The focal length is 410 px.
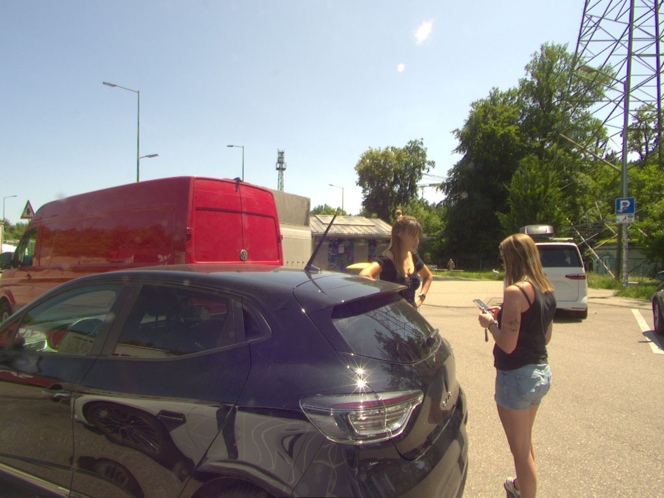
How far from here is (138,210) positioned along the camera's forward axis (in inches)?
212

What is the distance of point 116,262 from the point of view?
18.1 feet

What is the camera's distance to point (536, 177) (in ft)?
104

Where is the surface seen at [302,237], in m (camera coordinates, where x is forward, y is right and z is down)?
(9.27, -0.68, -0.24)

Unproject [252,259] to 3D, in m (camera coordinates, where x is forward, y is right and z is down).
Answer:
(5.62, -1.11, 0.14)

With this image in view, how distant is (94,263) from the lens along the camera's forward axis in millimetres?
5898

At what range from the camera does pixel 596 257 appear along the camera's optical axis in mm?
39951

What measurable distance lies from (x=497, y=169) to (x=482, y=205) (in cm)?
683

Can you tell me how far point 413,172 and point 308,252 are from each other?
189 feet

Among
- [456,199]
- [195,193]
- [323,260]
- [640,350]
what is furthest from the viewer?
[456,199]

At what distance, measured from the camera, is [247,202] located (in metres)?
5.62

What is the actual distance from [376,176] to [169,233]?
58789 mm

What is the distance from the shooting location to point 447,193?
5424cm

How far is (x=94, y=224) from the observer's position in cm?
600

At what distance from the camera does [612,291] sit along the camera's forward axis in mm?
18792

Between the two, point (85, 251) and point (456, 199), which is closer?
point (85, 251)

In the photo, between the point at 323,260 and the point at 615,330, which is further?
the point at 323,260

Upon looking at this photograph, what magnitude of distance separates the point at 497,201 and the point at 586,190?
958 cm

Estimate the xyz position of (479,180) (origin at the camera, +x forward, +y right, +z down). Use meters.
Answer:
(50.23, 17.66, -7.92)

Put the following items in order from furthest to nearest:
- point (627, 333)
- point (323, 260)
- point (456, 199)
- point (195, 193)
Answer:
point (456, 199), point (323, 260), point (627, 333), point (195, 193)

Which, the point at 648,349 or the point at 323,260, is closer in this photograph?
the point at 648,349

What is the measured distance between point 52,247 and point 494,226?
5149cm

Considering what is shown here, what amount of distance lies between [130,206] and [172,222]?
0.97 metres
